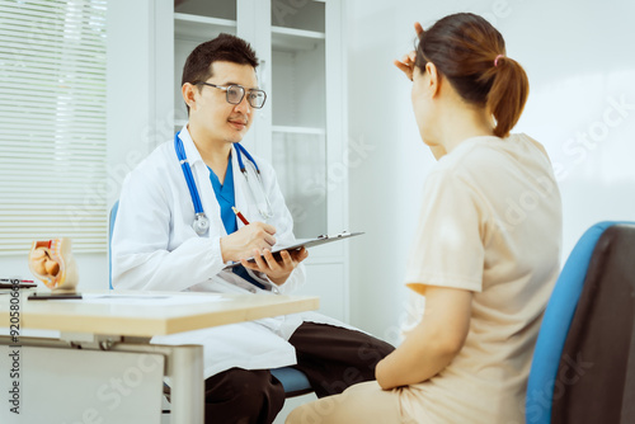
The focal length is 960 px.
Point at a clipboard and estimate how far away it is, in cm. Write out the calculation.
Position in the image: (305, 245)
Endpoints: (225, 267), (362, 232)
Size in pixels = sqrt((362 - 225)^2 + (267 - 232)^2) = 141 px
Actual size ≈ 27.2 cm
Depth = focal length * actual size / size in pixels = 960 * 27.2 / 141 = 185.2 cm
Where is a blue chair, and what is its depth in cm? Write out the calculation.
Position in the image: (283, 373)
Endpoints: (108, 234), (311, 391)
Size in pixels = sqrt((311 - 108)^2 + (391 - 234)^2) = 257 px
Actual size ≈ 55.4 cm
Depth = focal length * actual size / size in pixels = 960 * 55.4 / 257 = 206.9 cm
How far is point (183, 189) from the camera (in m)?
2.23
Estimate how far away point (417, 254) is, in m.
1.56
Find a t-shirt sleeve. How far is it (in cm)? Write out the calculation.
Position in the image: (447, 238)
Endpoints: (443, 286), (452, 174)
Size in pixels = sqrt((452 - 443)^2 + (286 - 174)^2) = 112 px
Actual size ≈ 17.9 cm
Depth = focal length * actual size / size in pixels = 960 * 17.9 / 112 = 153.4 cm
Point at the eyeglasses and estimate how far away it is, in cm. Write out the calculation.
Position in the image: (240, 94)
Endpoints: (194, 83), (266, 99)
Size in pixels = sqrt((266 - 194)^2 + (99 - 83)^2) = 74 px
Actual size ≈ 17.9 cm
Depth = focal length * actual size / size in pixels = 960 * 17.9 / 74 = 232.2 cm
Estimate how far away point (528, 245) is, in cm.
158.5
